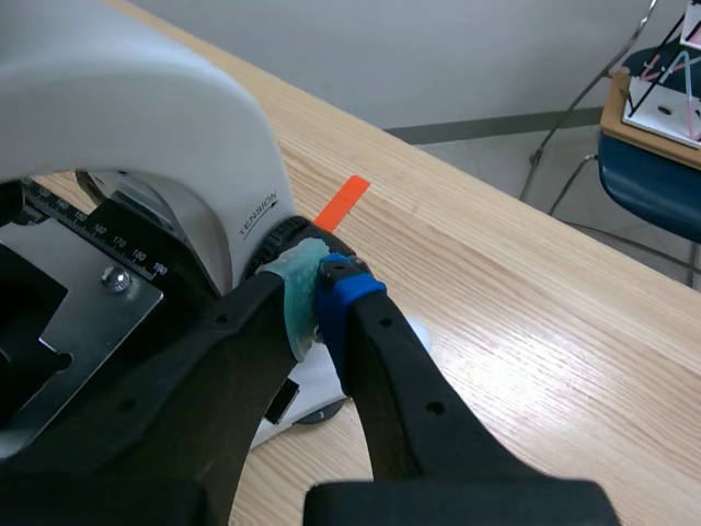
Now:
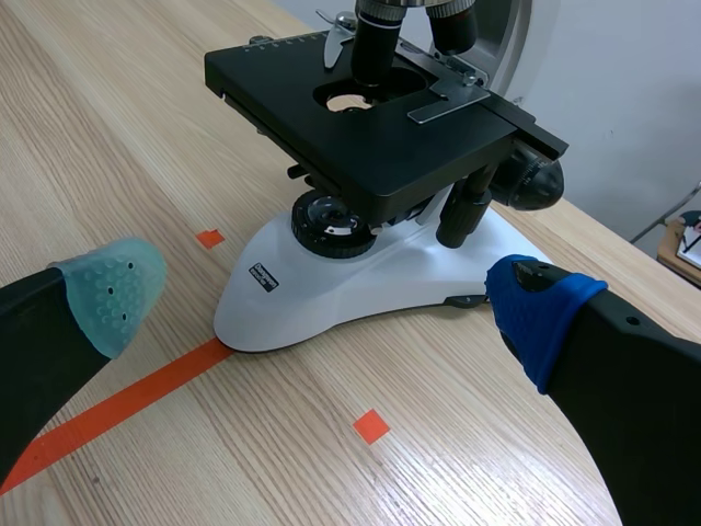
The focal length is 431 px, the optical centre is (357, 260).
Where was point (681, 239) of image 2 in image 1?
[627, 98]
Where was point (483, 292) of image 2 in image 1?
[338, 396]
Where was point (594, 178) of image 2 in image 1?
[524, 34]
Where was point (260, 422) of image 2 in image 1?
out of view
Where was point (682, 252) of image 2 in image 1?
[628, 117]
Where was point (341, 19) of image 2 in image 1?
out of view
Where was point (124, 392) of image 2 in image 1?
out of view
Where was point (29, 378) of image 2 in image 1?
on the gripper
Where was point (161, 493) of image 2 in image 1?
out of view
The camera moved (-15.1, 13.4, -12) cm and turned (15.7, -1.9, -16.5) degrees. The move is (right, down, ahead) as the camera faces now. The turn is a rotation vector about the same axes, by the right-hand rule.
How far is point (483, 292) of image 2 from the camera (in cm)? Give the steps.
Match in image 1: (338, 396)
Lens distortion: small
With the camera's turn undone = (338, 396) rotated by (-15.7, 1.9, 16.5) degrees = (289, 529)
Disparity in y = 529 − 292 = 237 px
Pixels from centre = 529 − 260 = 269 px
Depth = (focal length × move down − pixels from centre × move ahead) ÷ disparity = (431 × 13.4 − 269 × (-12)) ÷ 237 = (5775.4 − (-3228)) ÷ 237 = 9003.4 ÷ 237 = 38.0 cm
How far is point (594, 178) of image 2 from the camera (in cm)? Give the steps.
Match in image 1: (524, 34)
Lens distortion: small
With the camera's turn undone = (524, 34) rotated by (-15.7, 1.9, 16.5) degrees = (564, 218)
Disparity in y = 218 − 178 = 40 px
Pixels from centre = 218 − 260 = -42 px
Depth = (focal length × move down − pixels from centre × move ahead) ÷ disparity = (431 × 13.4 − (-42) × (-12)) ÷ 40 = (5775.4 − 504) ÷ 40 = 5271.4 ÷ 40 = 131.8 cm
